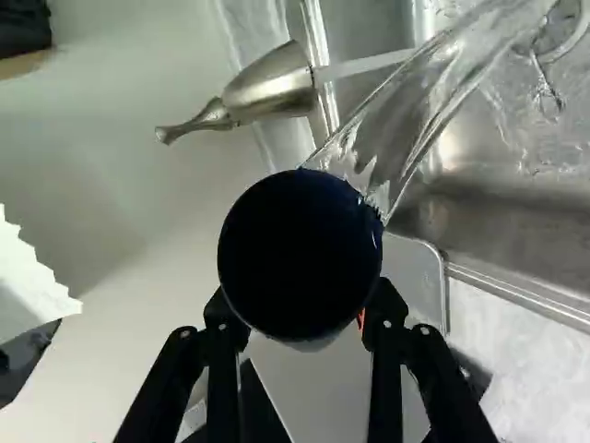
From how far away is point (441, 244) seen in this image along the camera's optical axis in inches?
13.22

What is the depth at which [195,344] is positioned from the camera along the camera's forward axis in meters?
0.119

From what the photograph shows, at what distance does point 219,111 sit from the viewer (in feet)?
1.039

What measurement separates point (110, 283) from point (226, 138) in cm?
34.5

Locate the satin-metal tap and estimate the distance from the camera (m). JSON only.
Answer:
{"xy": [272, 83], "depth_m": 0.166}

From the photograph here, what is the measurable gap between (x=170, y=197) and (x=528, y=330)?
1.972ft

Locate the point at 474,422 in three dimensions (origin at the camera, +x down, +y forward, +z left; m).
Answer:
(0.072, 0.080, -0.063)

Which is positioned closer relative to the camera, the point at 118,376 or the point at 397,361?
the point at 397,361

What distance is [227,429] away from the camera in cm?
8.0

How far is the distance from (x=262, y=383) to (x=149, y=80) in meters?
0.590

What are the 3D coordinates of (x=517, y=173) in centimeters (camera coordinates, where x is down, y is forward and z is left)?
(-9.7, 36.6, -35.8)

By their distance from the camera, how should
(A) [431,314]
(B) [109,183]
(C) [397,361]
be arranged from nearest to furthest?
1. (C) [397,361]
2. (B) [109,183]
3. (A) [431,314]

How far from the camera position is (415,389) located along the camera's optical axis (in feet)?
1.200

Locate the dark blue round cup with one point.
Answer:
(300,253)

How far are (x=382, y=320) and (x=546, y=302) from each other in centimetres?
27.9

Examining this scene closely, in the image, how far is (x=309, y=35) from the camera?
0.343 meters

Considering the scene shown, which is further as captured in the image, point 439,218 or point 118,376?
point 118,376

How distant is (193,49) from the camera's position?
0.377 metres

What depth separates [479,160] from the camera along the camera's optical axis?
405mm
